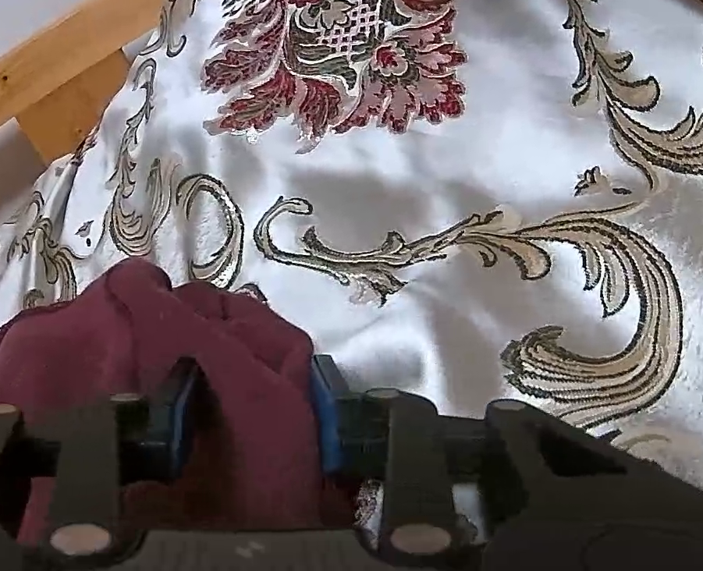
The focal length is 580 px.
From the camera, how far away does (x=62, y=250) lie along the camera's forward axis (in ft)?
1.073

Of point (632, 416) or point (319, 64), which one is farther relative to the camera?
point (319, 64)

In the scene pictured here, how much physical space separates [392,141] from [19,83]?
0.380 m

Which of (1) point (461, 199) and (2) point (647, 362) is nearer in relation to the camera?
(2) point (647, 362)

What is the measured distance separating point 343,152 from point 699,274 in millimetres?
163

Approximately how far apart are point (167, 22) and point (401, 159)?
24.0 centimetres

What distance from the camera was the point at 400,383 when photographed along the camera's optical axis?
14.6 centimetres

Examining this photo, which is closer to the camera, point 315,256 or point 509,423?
point 509,423

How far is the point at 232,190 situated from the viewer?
0.840 feet

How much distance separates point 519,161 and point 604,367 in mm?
107

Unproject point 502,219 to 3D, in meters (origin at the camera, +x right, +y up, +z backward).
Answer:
(0.053, 0.022, -0.199)

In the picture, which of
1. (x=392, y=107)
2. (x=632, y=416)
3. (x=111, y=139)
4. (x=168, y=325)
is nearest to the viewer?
(x=632, y=416)

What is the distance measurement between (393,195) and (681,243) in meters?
0.120

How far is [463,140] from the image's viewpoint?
0.235m

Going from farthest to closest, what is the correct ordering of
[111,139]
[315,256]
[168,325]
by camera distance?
[111,139], [315,256], [168,325]

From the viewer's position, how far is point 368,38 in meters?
0.269

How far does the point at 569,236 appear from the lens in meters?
0.175

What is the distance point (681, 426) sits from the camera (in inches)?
3.91

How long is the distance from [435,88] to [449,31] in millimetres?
36

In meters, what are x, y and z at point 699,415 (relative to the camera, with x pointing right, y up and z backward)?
(0.070, -0.027, -0.098)

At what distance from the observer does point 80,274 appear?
30.7 cm

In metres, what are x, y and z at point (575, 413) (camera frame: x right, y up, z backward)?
(0.049, -0.028, -0.119)

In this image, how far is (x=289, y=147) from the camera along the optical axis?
25.9 cm
